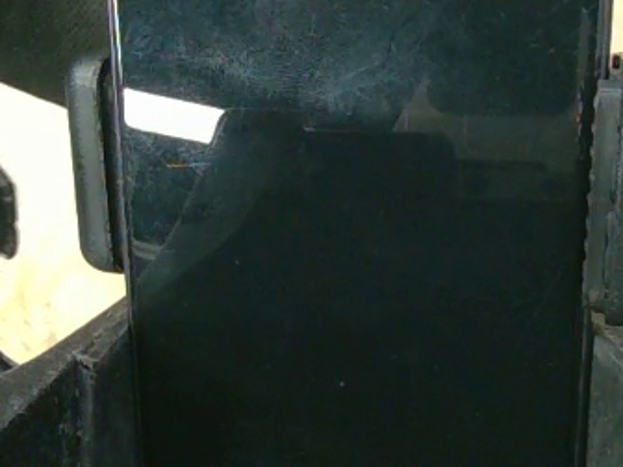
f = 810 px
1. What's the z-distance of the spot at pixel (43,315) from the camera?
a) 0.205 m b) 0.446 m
b
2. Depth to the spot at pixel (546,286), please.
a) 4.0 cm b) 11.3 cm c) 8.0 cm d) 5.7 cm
b
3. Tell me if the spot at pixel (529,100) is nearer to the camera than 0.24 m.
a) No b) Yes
b
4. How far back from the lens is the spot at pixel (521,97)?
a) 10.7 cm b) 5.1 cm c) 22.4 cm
a
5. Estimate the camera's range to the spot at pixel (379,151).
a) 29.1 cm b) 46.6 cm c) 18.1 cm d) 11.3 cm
d
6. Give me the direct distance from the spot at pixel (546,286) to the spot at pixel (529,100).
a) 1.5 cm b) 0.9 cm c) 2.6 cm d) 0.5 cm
c
